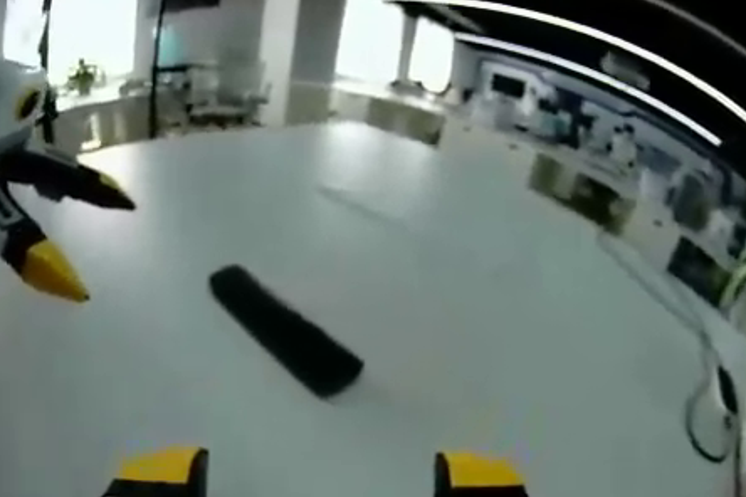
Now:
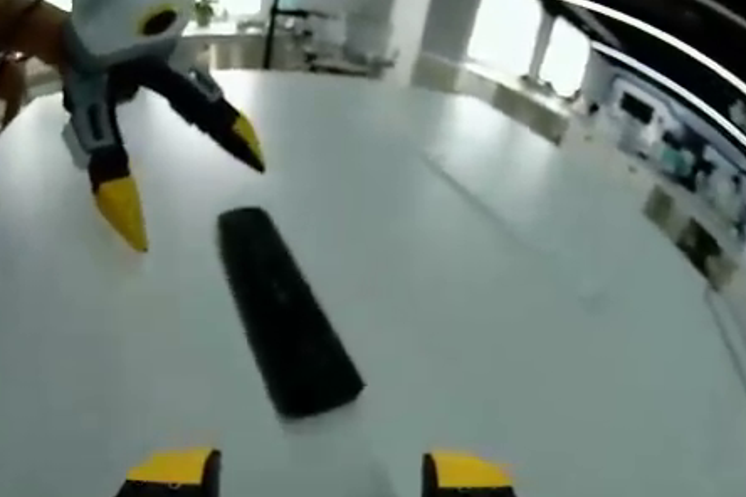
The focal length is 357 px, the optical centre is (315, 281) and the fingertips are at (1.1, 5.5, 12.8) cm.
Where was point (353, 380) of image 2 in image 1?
[353, 361]
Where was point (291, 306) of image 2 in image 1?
[290, 320]
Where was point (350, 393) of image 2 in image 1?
[355, 372]
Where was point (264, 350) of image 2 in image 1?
[284, 358]
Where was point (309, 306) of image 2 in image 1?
[302, 321]
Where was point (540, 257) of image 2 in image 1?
[443, 246]
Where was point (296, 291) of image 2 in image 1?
[287, 311]
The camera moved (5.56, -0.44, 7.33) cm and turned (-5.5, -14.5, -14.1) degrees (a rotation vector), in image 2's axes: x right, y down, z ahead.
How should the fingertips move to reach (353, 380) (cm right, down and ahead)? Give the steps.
Same point in image 1: (353, 361)
Lens distortion: small
With the camera's turn undone = (353, 361) rotated by (5.5, 14.5, 14.1) degrees = (429, 348)
Parallax in x = 429 - 353 = 76 px
Pixels from centre = 429 - 315 = 114 px
Depth = (focal length * move right - pixels from centre * move ahead) / parallax = (357 * 5.56 - 114 * 7.33) / 76 = (1984.92 - 835.62) / 76 = 1149.3 / 76 = 15.1 cm
Right of the camera = (x - centre x) * depth / focal length = (353 - 315) * 15.1 / 357 = 1.6 cm
Down from the camera = (y - centre y) * depth / focal length = (380 - 281) * 15.1 / 357 = 4.2 cm
Offset = (right, down, depth) - fingertips = (1.6, 4.2, 15.1) - (1.1, 5.5, 12.8) = (0.5, -1.3, 2.3) cm
Between the fingers? no
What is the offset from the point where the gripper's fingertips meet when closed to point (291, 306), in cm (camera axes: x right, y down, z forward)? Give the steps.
Same point in image 1: (290, 320)
Lens distortion: small
With the camera's turn undone = (290, 320) rotated by (5.5, 14.5, 14.1) degrees = (376, 290)
Parallax in x = 376 - 291 = 85 px
Pixels from centre = 376 - 315 = 61 px
Depth = (focal length * move right - pixels from centre * move ahead) / parallax = (357 * 5.56 - 61 * 7.33) / 85 = (1984.92 - 447.13) / 85 = 1537.79 / 85 = 18.1 cm
Right of the camera = (x - centre x) * depth / focal length = (291 - 315) * 18.1 / 357 = -1.2 cm
Down from the camera = (y - centre y) * depth / focal length = (306 - 281) * 18.1 / 357 = 1.3 cm
Offset = (right, down, depth) - fingertips = (-1.2, 1.3, 18.1) - (1.1, 5.5, 12.8) = (-2.3, -4.2, 5.3) cm
Between the fingers? no
